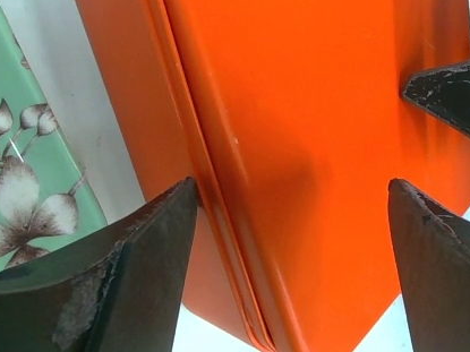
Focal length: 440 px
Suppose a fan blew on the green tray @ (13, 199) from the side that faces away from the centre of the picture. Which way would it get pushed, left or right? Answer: right
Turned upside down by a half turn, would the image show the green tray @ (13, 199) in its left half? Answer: no
